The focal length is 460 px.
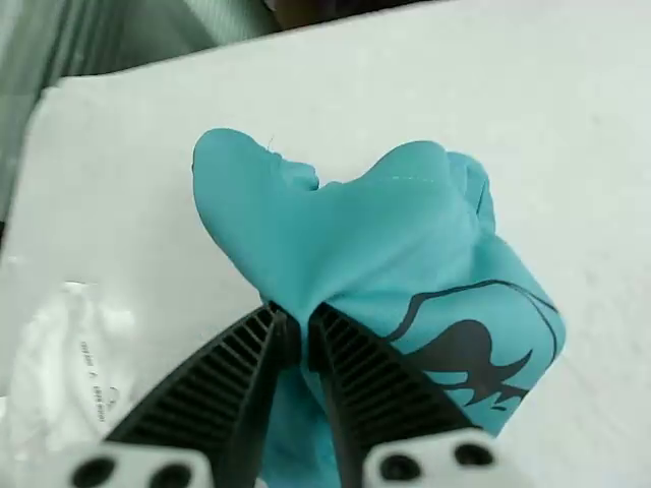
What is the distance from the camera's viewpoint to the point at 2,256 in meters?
0.483

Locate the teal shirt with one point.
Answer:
(387, 234)

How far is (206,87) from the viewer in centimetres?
47.8

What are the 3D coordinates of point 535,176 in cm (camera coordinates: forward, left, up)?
(35.0, -15.9, 5.1)

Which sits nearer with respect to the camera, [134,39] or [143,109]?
[143,109]

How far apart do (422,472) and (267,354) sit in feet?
0.161

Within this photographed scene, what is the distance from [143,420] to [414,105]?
368 mm

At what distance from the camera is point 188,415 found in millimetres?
87

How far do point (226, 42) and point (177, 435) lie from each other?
1.192 meters

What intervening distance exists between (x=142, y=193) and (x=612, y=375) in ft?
1.385

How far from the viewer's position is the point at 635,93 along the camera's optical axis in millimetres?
348

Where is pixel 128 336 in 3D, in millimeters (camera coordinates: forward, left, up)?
(403, 172, -81)

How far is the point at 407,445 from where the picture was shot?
0.245ft

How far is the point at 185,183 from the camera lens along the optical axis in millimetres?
445

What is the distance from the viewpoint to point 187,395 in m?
0.092

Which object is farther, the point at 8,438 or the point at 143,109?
the point at 143,109

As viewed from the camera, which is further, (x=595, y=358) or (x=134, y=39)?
(x=134, y=39)

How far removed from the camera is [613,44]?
0.365m
